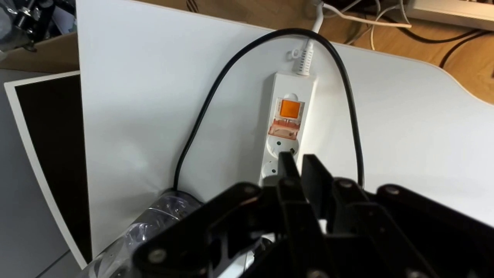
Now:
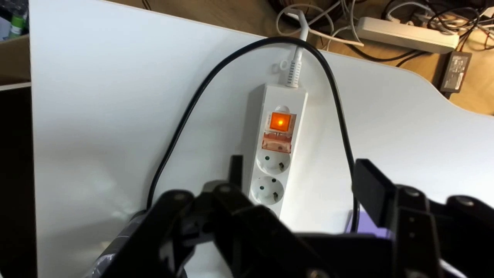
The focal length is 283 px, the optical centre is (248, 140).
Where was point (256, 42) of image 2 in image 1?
[267, 35]
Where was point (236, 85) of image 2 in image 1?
[250, 74]
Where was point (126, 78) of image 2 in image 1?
[155, 68]
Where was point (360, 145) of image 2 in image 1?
[374, 135]
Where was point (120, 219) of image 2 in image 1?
[152, 194]
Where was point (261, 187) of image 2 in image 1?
[273, 171]
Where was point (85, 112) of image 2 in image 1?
[122, 99]
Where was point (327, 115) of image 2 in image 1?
[340, 103]
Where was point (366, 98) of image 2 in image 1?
[381, 86]
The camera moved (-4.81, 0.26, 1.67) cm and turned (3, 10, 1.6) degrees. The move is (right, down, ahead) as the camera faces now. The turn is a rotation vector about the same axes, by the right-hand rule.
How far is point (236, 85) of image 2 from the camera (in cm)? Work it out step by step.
Same point in image 1: (250, 74)
Lens distortion: small
With the camera's turn undone = (250, 74) rotated by (-3, -10, -1.6) degrees = (199, 89)
Shift in x = 199 − 236 = -37 px
Pixels from centre = 199 − 248 = -49 px
Depth = (focal length × move right − pixels from centre × move ahead) / shift = (283 × (-4.81) − (-49) × 1.67) / (-37) = (-1361.23 − (-81.83)) / (-37) = -1279.4 / (-37) = 34.6 cm
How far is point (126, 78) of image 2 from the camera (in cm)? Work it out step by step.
Same point in image 1: (155, 68)
Lens distortion: small
With the camera's turn undone = (155, 68) rotated by (-3, -10, -1.6) degrees = (96, 82)
Shift in x = 96 − 126 = -30 px
Pixels from centre = 96 − 248 = -152 px
Depth = (focal length × move right − pixels from centre × move ahead) / shift = (283 × (-4.81) − (-152) × 1.67) / (-30) = (-1361.23 − (-253.84)) / (-30) = -1107.39 / (-30) = 36.9 cm
